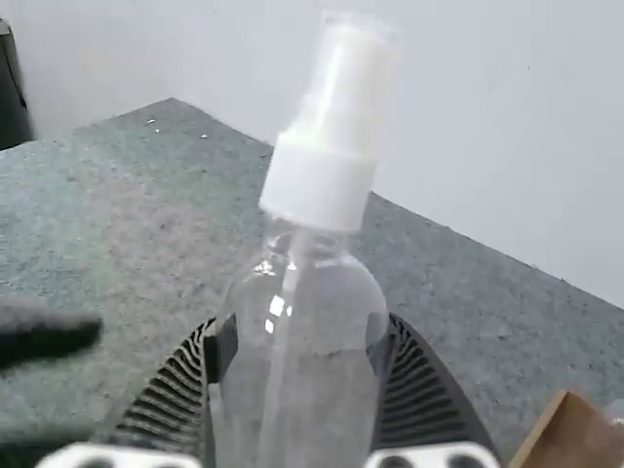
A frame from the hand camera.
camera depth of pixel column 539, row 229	0.475 m
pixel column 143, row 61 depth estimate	0.653 m
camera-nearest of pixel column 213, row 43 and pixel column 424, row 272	pixel column 424, row 272
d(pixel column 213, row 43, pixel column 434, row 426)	0.577 m
